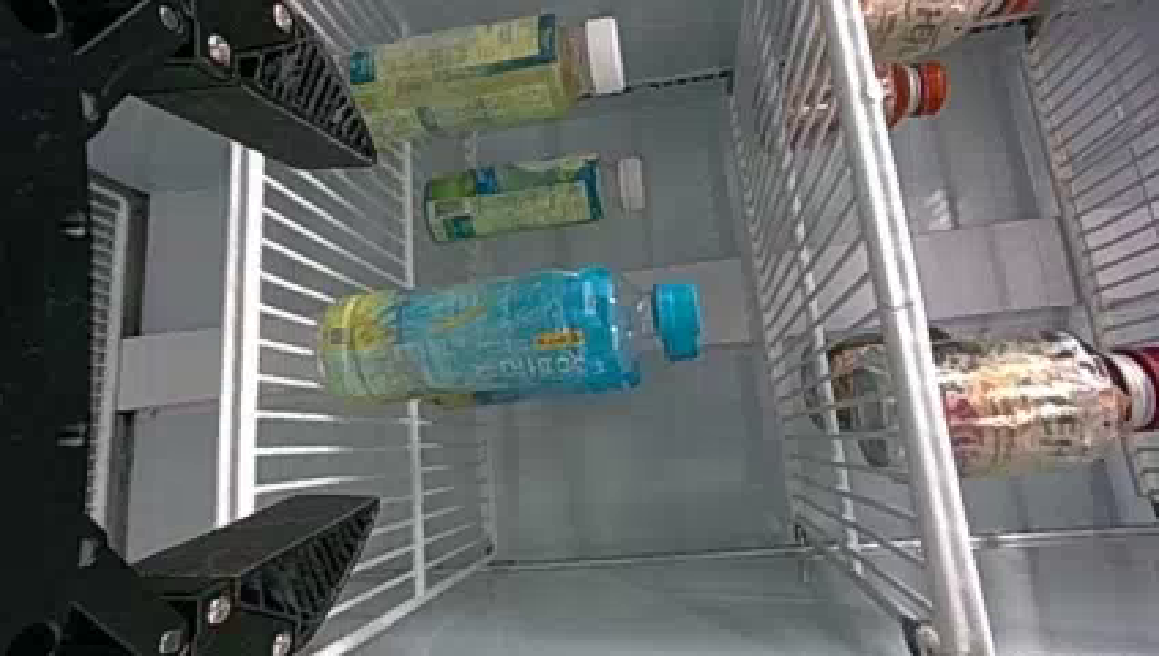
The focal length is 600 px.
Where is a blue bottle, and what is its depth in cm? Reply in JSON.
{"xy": [501, 340], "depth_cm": 30.7}
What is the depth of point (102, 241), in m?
0.68
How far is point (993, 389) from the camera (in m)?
0.26
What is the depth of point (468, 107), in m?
0.34
